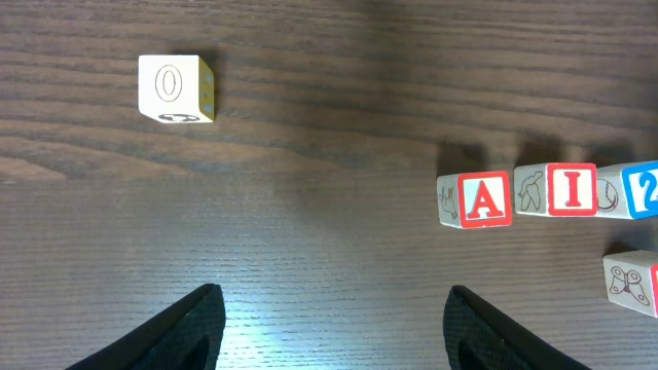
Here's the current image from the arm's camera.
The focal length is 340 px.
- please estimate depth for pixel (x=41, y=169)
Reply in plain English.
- The z-distance from the camera to pixel (x=41, y=169) is 193 millimeters.
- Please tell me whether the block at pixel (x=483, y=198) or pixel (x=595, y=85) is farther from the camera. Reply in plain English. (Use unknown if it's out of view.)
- Of the block at pixel (x=483, y=198) and pixel (x=595, y=85), the one with the larger depth is pixel (x=595, y=85).
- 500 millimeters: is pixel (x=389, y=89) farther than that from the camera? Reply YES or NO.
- NO
